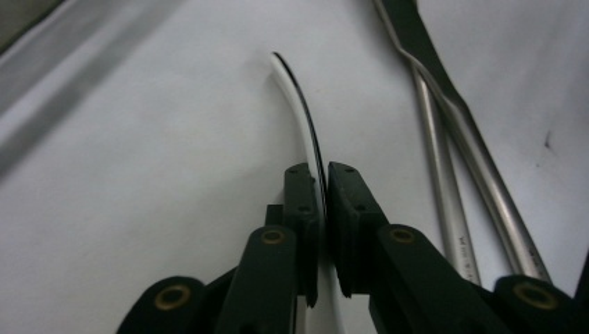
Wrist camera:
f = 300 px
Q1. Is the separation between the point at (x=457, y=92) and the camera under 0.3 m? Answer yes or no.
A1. Yes.

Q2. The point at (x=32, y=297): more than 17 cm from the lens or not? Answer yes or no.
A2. No.

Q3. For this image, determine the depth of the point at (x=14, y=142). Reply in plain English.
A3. The z-distance from the camera to the point at (x=14, y=142) is 9.1 cm.

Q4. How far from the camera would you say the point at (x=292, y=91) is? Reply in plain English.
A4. The z-distance from the camera to the point at (x=292, y=91) is 11.8 cm.

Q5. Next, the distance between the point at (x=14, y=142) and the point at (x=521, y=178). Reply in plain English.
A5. The direct distance between the point at (x=14, y=142) and the point at (x=521, y=178) works out to 20.2 cm.

